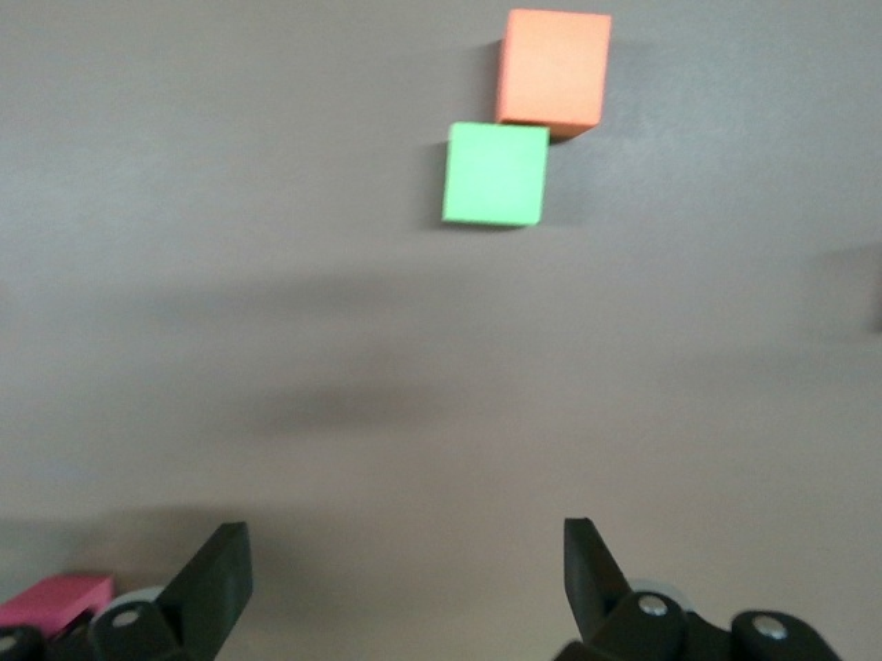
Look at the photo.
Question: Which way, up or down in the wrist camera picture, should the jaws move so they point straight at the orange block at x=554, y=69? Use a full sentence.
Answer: In this camera frame, the fingers aim at the orange block at x=554, y=69 once they move up.

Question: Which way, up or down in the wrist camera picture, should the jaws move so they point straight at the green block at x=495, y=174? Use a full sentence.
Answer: In this camera frame, the fingers aim at the green block at x=495, y=174 once they move up.

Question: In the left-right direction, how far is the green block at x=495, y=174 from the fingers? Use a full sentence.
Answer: The left-right offset of the green block at x=495, y=174 with respect to the end effector is 4.6 cm right.

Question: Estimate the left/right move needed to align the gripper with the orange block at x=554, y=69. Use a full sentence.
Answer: Measured sideways from the fingers, the position of the orange block at x=554, y=69 is 8.0 cm right.

